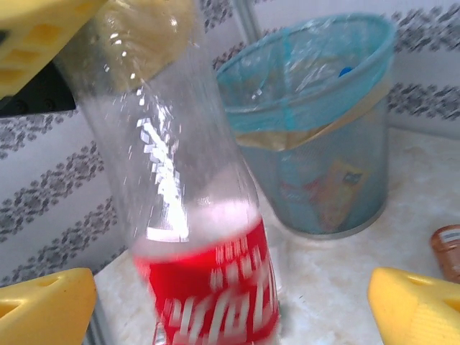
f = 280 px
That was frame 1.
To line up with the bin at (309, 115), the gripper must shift right.
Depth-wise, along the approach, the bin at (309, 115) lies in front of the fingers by 23.9 centimeters.
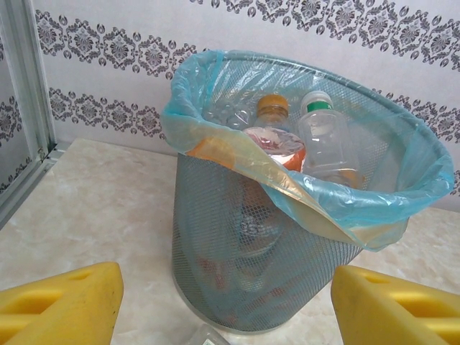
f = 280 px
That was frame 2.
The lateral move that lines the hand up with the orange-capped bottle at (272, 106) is 5.6 centimeters right.
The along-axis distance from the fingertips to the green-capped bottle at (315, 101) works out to 29.2 centimeters.
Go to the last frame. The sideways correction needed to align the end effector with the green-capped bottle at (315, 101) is 11.1 centimeters right.
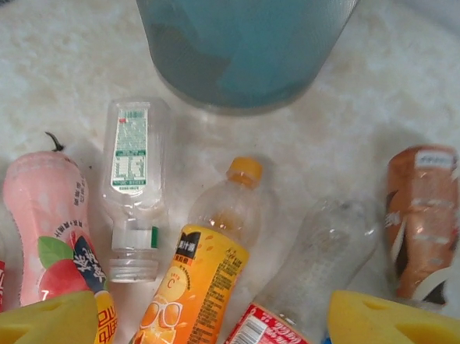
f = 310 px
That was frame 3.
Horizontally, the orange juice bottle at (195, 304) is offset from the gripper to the left.
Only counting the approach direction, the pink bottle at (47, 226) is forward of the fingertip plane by 13.1 centimeters.
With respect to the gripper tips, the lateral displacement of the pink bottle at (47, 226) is 12.6 centimeters left.
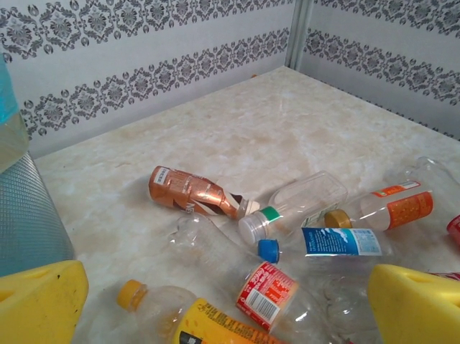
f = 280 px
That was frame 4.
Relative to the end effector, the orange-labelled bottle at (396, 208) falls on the right.
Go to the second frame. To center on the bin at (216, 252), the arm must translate left.
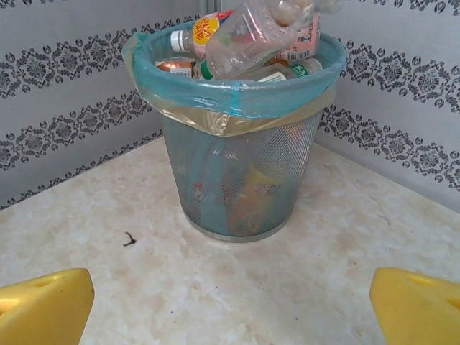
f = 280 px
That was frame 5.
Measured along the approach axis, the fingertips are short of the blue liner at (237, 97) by 21.0 centimeters.
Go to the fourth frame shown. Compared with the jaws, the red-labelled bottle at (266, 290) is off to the right.
